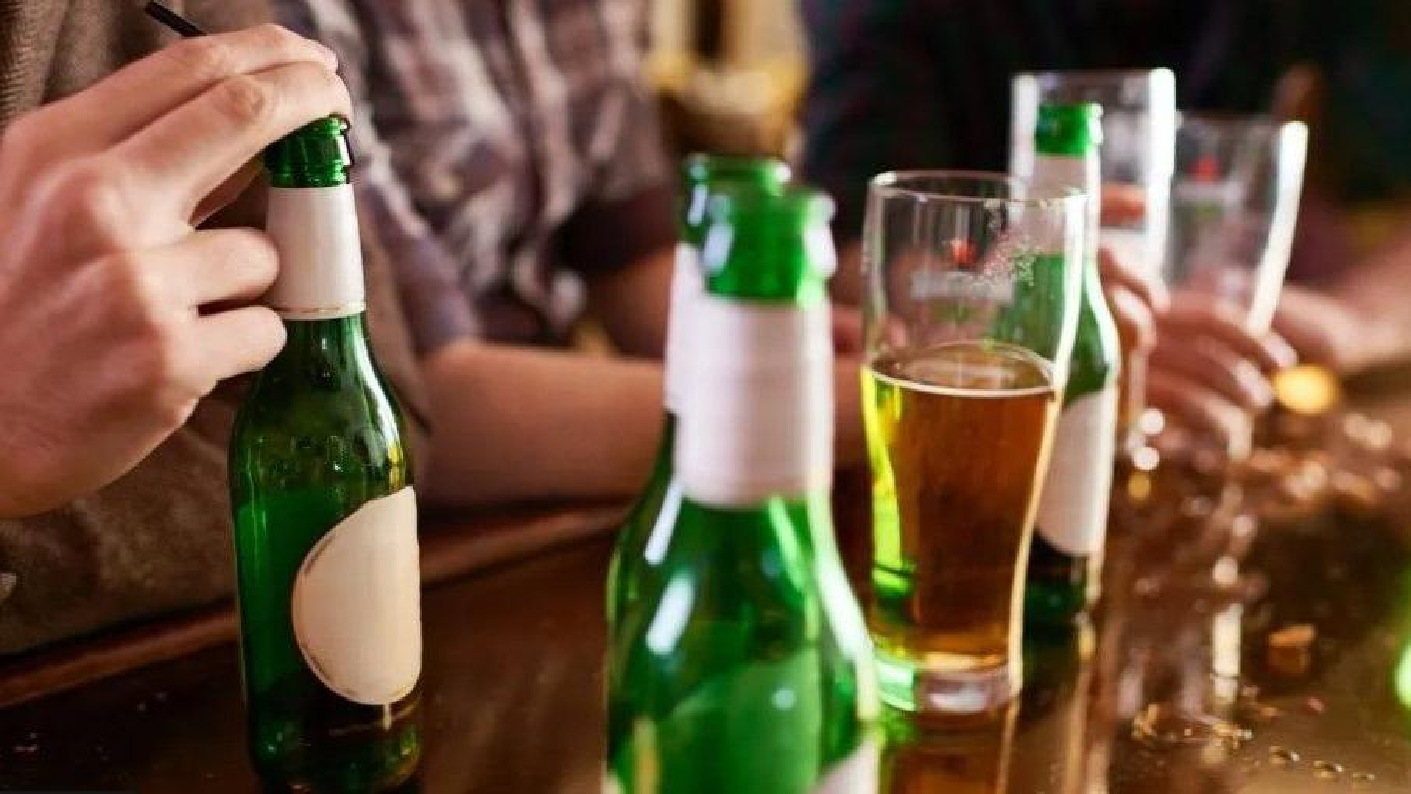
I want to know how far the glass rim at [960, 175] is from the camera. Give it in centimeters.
around 76.1 centimeters

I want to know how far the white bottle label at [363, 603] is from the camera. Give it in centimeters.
around 65.2 centimeters

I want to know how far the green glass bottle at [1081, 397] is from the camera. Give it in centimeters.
around 79.3 centimeters

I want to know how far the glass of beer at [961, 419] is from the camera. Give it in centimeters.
around 71.6 centimeters

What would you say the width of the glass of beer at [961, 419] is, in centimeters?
around 6.6 centimeters

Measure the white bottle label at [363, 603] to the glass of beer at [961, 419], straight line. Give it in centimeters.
around 21.6 centimeters

